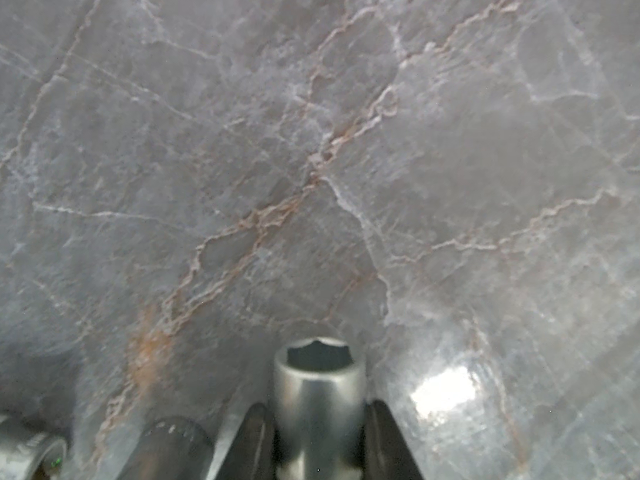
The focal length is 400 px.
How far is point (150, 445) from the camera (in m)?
0.092
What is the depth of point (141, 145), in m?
0.098
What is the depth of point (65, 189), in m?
0.098
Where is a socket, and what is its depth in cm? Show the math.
Location: (320, 396)
Edge pixels: (278, 442), (362, 446)
Size in the image = √((362 − 278)² + (446 − 442)²) = 84 px
True size ≈ 1.7 cm
Depth = focal length × true size ÷ size in the image = 400 × 1.7 ÷ 84 = 8.1 cm
